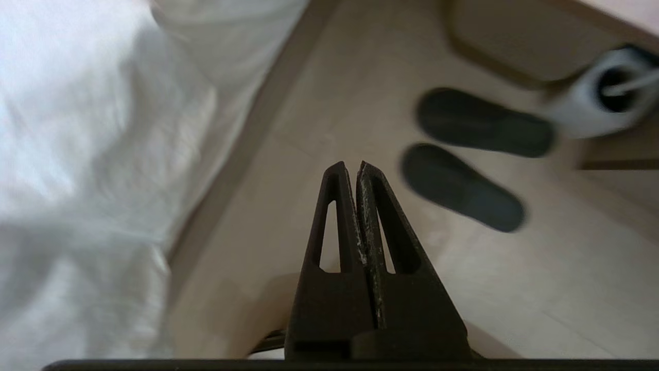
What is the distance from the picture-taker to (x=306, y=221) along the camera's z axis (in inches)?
32.05

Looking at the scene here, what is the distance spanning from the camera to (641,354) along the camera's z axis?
72.4 centimetres
